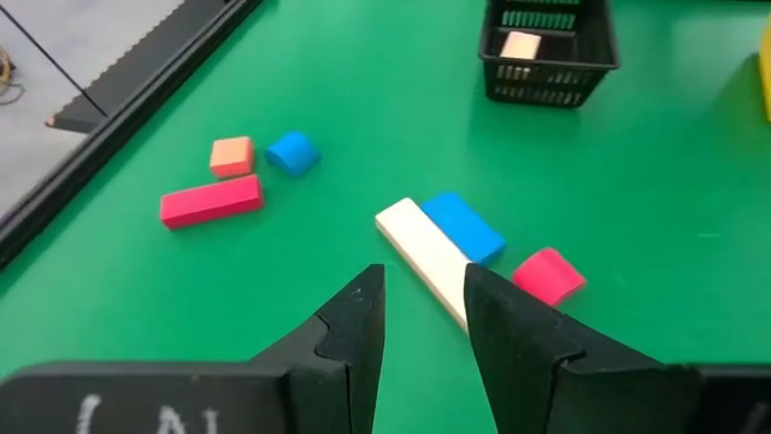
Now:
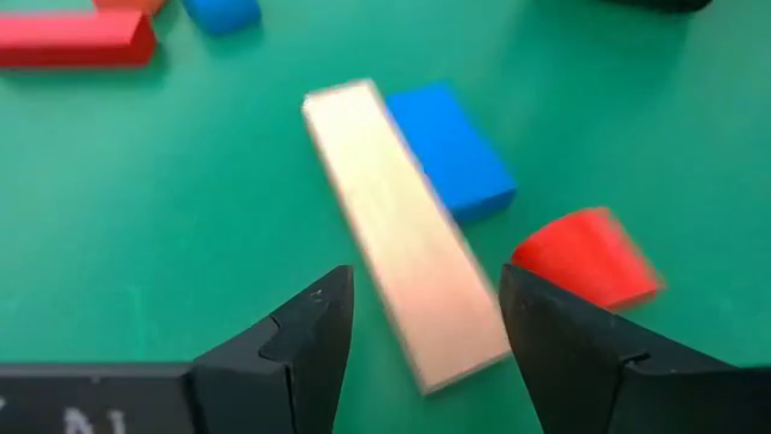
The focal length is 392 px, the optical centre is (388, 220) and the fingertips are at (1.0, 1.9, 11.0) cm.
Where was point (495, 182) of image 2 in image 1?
[493, 242]
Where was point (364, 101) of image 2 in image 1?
[409, 208]
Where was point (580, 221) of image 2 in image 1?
[539, 256]
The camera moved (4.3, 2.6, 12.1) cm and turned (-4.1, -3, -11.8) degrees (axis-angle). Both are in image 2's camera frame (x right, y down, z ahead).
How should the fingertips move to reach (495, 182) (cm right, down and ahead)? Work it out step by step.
In image 1: (493, 242)
Lens distortion: small
Without the rotation = (493, 242) rotated by (4.1, 3, 11.8) degrees = (511, 238)
Parallax in y = 238 − 182 = 56 px
Pixels from centre = 238 − 220 = 18 px
Depth = (focal length × move down − pixels from centre × move ahead) / parallax = (392 × 2.6 − 18 × 12.1) / 56 = (1019.2 − 217.8) / 56 = 801.4 / 56 = 14.3 cm
Right of the camera = (x − centre x) × depth / focal length = (495 − 388) × 14.3 / 392 = 3.9 cm
Down from the camera = (y − centre y) × depth / focal length = (182 − 220) × 14.3 / 392 = -1.4 cm
Offset = (right, down, depth) − fingertips = (3.9, -1.4, 14.3) − (1.0, 1.9, 11.0) = (2.9, -3.3, 3.3) cm
Would closing now pinch that exact spot? no
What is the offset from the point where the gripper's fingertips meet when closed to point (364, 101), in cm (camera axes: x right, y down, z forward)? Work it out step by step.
In image 1: (409, 208)
Lens distortion: small
Without the rotation = (409, 208) rotated by (4.1, 3, 11.8) degrees = (435, 187)
Parallax in y = 187 − 101 = 86 px
Pixels from centre = 187 − 220 = -33 px
Depth = (focal length × move down − pixels from centre × move ahead) / parallax = (392 × 2.6 − (-33) × 12.1) / 86 = (1019.2 − (-399.3)) / 86 = 1418.5 / 86 = 16.5 cm
Right of the camera = (x − centre x) × depth / focal length = (364 − 388) × 16.5 / 392 = -1.0 cm
Down from the camera = (y − centre y) × depth / focal length = (101 − 220) × 16.5 / 392 = -5.0 cm
Offset = (right, down, depth) − fingertips = (-1.0, -5.0, 16.5) − (1.0, 1.9, 11.0) = (-2.0, -6.9, 5.5) cm
Would closing now pinch that exact spot? no
